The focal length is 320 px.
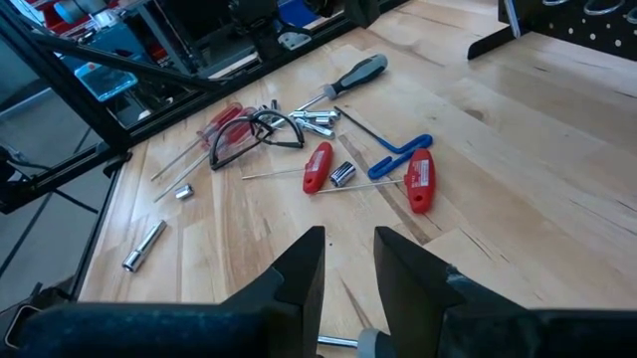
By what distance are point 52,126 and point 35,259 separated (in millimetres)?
2749

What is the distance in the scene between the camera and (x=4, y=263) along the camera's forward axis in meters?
2.06

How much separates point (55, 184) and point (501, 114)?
80.3 centimetres

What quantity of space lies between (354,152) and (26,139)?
17.788ft

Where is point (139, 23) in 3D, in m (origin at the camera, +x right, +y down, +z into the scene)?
(-1.224, -1.072, 2.165)

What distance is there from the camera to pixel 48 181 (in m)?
0.65

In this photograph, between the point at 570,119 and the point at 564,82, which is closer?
the point at 570,119

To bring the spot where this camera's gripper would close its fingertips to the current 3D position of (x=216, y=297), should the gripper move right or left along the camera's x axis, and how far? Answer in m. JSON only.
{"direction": "left", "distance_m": 0.107}

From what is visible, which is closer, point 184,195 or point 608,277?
point 608,277

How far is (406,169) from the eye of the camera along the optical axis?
1.066 feet

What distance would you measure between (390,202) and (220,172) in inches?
10.24

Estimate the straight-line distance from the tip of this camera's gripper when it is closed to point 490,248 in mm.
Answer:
174

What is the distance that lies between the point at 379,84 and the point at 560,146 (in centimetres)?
25.1

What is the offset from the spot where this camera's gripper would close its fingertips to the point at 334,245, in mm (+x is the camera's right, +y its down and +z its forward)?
(3, 40, 182)

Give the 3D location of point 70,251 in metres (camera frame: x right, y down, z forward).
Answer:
(-1.557, 0.437, 1.984)

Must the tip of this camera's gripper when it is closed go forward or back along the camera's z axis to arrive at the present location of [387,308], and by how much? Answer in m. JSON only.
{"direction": "back", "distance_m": 0.019}

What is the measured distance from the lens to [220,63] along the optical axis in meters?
2.47

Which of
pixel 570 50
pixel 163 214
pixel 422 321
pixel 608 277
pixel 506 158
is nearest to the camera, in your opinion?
pixel 422 321

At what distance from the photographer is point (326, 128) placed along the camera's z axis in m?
0.43

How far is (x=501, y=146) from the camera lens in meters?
0.30

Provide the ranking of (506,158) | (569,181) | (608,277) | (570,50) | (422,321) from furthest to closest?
(570,50) > (506,158) > (569,181) > (608,277) > (422,321)

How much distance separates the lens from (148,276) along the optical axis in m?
0.35

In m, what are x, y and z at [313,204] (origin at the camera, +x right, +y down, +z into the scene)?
(-0.007, 0.025, 0.340)

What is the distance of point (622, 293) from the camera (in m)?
0.19

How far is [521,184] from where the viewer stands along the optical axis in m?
0.26

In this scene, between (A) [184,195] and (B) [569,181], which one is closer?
(B) [569,181]

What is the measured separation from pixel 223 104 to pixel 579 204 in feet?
1.90
